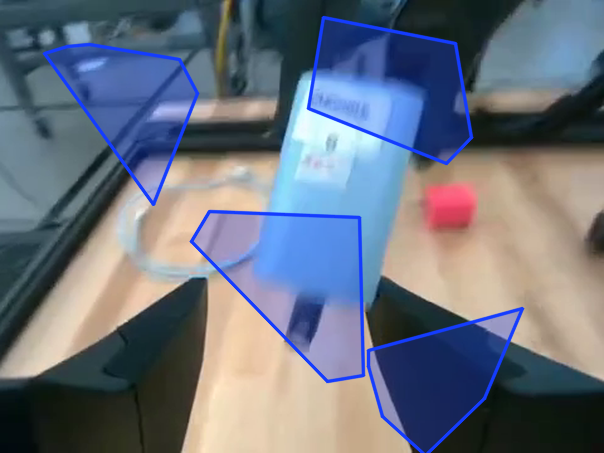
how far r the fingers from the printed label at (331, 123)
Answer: 4.7 centimeters
